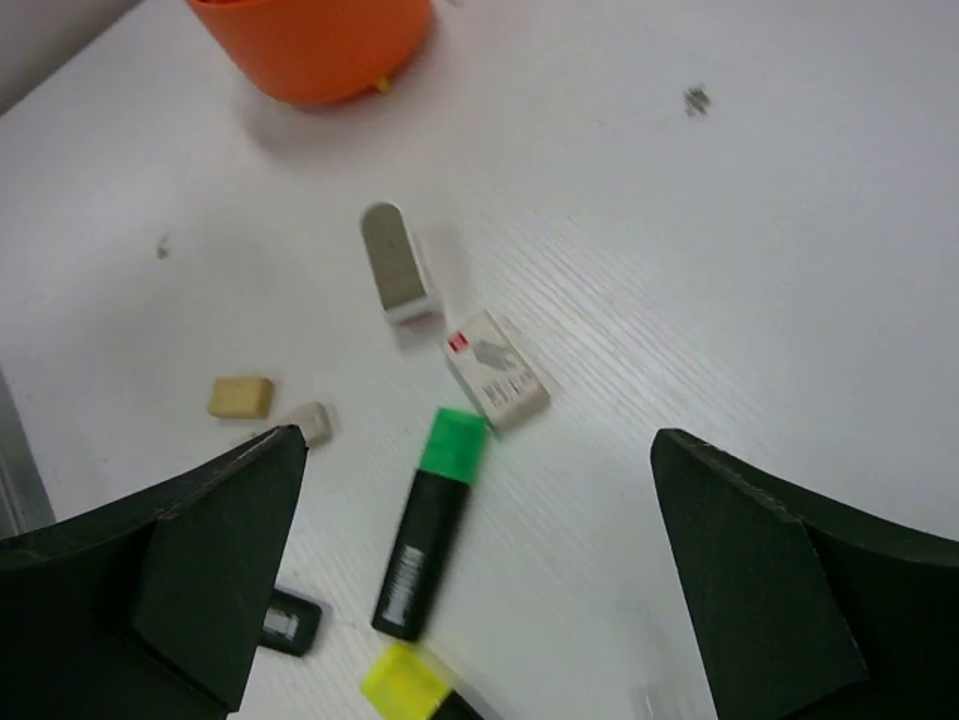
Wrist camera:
length estimate for the green-ended highlighter seen at (x=444, y=476)	10.3 cm
grip width for the green-ended highlighter seen at (x=444, y=476)	2.5 cm
